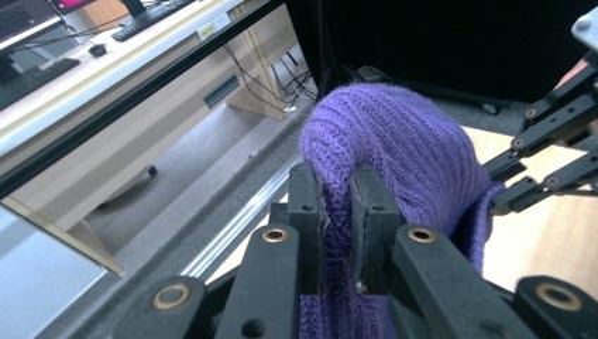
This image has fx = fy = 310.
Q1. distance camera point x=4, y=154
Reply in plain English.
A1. Somewhere near 0.94 meters.

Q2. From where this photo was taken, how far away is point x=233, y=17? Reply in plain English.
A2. Its depth is about 1.32 meters.

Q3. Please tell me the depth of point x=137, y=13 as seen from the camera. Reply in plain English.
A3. It's roughly 1.38 meters from the lens.

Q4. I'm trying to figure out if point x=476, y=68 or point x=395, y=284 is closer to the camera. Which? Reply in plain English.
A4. Point x=395, y=284 is in front.

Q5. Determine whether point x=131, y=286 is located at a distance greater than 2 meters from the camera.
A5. no

